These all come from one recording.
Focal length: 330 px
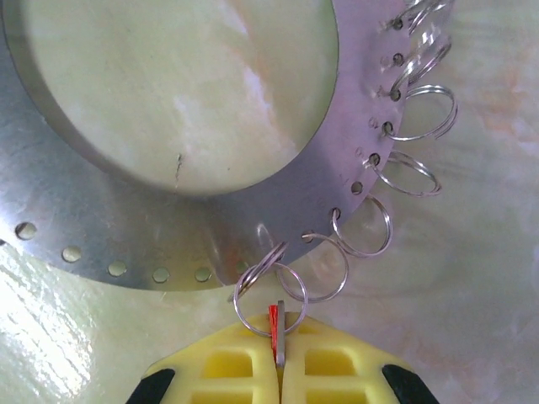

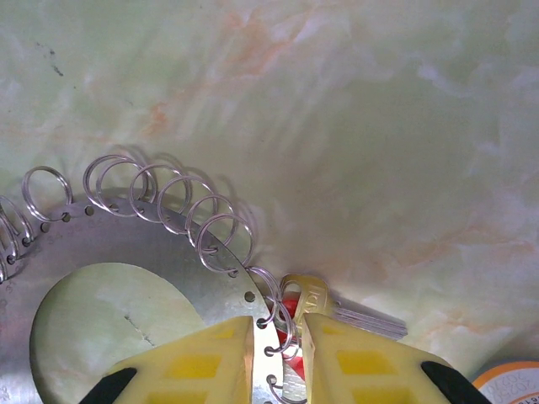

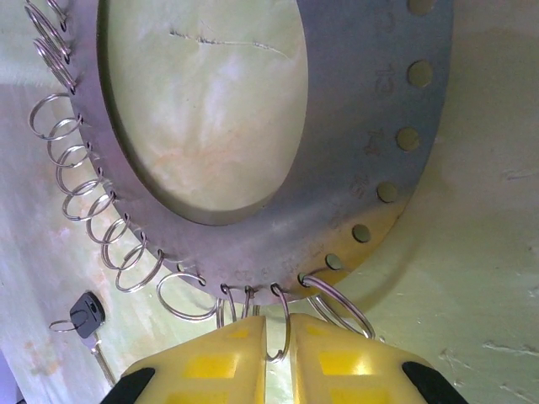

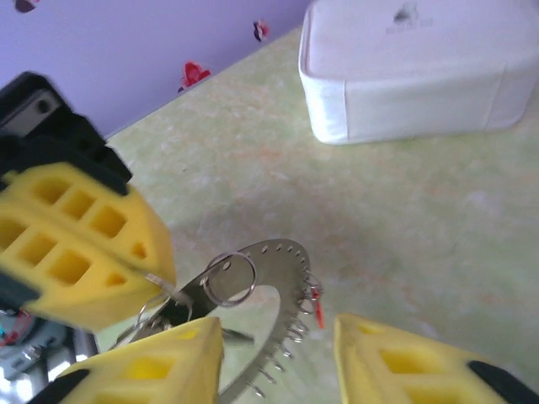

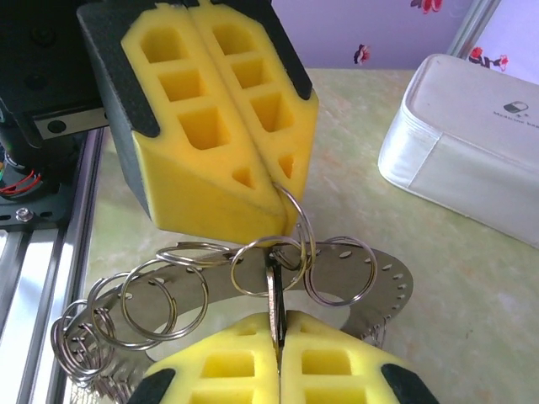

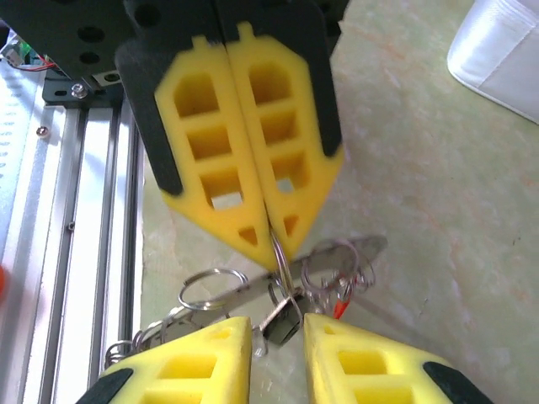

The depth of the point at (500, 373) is 25 cm.
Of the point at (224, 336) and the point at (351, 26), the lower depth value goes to the point at (224, 336).
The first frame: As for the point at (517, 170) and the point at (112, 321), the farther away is the point at (517, 170).
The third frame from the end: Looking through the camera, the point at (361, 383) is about 7 cm away.
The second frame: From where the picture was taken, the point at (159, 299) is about 14 cm away.
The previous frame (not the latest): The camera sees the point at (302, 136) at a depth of 9 cm.
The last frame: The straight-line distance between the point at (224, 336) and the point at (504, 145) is 38 cm.
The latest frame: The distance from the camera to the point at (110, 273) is 25 cm.
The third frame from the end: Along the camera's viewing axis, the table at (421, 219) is 33 cm out.
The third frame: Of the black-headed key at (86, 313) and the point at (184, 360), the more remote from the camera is the black-headed key at (86, 313).
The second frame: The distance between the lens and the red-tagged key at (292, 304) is 13 cm.
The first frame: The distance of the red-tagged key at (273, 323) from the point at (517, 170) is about 12 cm.
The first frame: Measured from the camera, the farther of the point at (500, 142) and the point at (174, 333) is the point at (500, 142).
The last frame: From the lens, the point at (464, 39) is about 36 cm away.
